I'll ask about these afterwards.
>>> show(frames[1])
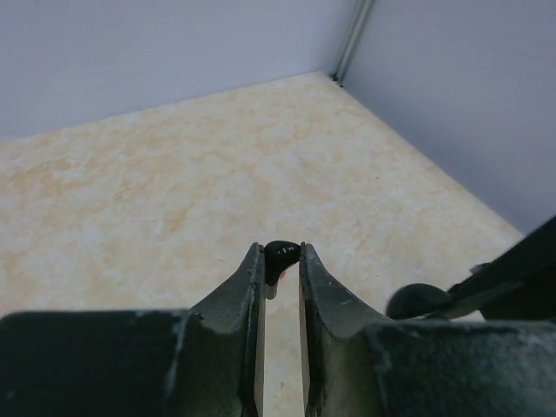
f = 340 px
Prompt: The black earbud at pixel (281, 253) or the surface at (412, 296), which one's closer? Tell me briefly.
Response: Closer: the black earbud at pixel (281, 253)

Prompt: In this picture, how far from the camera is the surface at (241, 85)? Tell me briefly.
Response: Approximately 0.742 m.

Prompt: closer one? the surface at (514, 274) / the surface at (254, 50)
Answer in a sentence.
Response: The nearer one is the surface at (514, 274).

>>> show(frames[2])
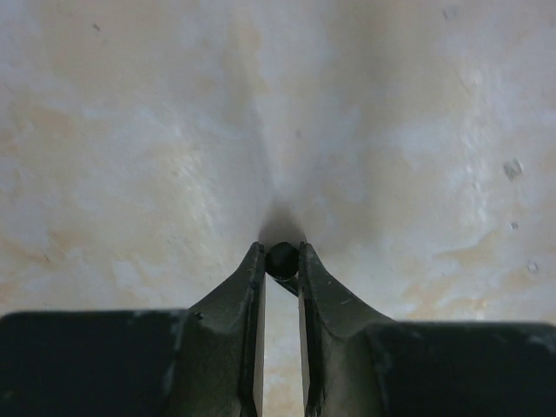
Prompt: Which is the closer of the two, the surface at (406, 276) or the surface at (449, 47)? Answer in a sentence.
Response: The surface at (449, 47) is closer to the camera.

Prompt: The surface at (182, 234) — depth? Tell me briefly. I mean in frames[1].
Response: Maybe 0.476 m.

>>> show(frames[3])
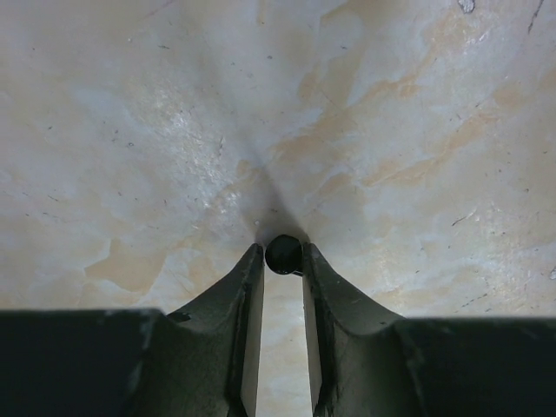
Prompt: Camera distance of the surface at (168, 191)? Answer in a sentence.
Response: I'd say 0.135 m.

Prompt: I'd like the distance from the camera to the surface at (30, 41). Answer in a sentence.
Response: It's about 0.106 m away.

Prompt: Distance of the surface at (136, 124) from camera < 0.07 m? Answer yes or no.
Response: no

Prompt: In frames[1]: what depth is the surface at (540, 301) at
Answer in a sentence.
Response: The surface at (540, 301) sits about 0.211 m away.

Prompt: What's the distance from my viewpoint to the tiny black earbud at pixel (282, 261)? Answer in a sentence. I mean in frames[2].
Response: Its depth is about 0.148 m.

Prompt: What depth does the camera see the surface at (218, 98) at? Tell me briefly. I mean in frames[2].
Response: Roughly 0.127 m.

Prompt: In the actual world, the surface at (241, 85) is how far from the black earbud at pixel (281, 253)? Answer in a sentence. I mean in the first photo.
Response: I get 0.673 m.

